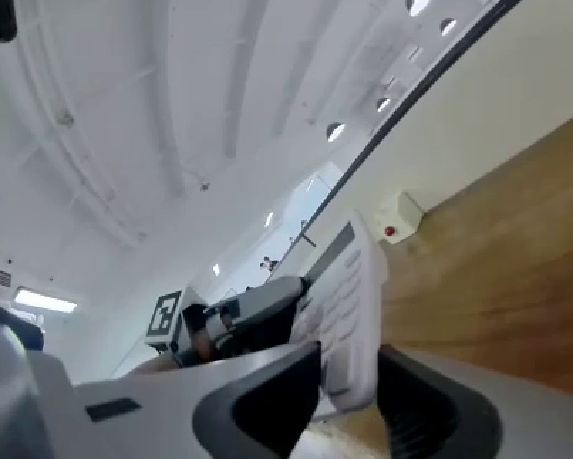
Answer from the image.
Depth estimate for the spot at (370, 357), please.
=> ~8.9 cm.
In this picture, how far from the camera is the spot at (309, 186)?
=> ~590.9 cm.
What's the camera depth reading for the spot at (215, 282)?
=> ~577.8 cm.
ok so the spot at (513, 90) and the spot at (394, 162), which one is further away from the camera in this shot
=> The spot at (394, 162).
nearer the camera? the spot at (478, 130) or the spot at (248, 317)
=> The spot at (248, 317).
